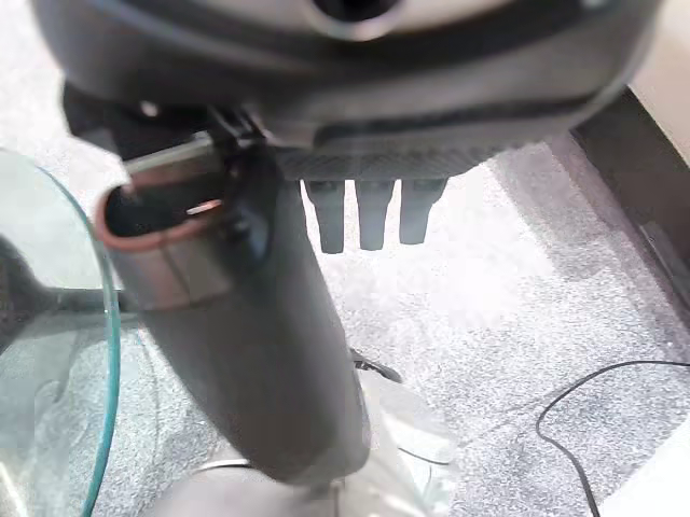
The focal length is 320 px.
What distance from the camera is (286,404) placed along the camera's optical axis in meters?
0.069

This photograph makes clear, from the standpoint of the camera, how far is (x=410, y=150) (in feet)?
0.201

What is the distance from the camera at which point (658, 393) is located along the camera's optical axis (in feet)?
1.559

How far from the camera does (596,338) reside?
0.513m

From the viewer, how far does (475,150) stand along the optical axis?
0.203ft

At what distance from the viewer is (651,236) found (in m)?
0.546

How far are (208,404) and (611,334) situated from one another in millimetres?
636

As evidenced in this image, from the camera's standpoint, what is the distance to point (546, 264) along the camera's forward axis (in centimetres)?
56.3

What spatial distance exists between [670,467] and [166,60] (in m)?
0.702

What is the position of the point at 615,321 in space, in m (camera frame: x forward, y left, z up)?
(0.515, -0.433, -0.083)

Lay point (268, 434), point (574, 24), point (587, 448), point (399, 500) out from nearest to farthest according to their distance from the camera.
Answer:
point (574, 24) → point (268, 434) → point (399, 500) → point (587, 448)

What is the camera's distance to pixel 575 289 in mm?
541

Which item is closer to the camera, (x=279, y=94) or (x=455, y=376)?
(x=279, y=94)

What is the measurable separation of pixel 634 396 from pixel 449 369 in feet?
0.873

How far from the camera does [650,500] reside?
44.1 cm

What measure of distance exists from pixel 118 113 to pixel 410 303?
1.854 ft

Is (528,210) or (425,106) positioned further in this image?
(528,210)

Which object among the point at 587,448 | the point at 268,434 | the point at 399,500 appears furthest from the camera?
the point at 587,448

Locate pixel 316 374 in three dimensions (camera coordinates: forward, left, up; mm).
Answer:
(70, 6, -22)

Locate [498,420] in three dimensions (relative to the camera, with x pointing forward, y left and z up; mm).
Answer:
(505, -242, -234)

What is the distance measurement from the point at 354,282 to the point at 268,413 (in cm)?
55.2

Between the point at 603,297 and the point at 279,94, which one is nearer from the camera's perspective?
the point at 279,94

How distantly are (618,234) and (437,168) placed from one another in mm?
661
